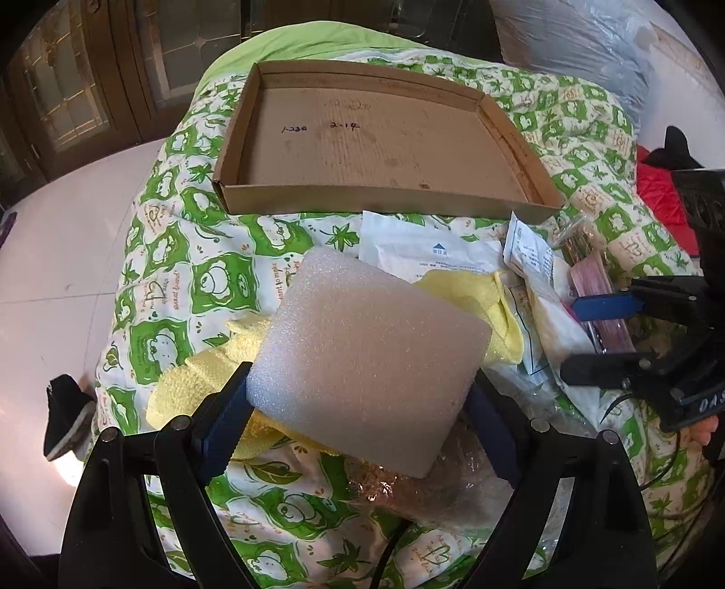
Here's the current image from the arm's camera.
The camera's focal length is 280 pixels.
The spot at [287, 274] has a depth from the camera of 6 inches.
The spot at [548, 374] is at a depth of 6 inches.
The image puts the spot at [154, 343] at a depth of 5 inches.
The depth of the spot at [283, 347] is 4 inches.
The range from the camera to the spot at [480, 174] is 10 inches.
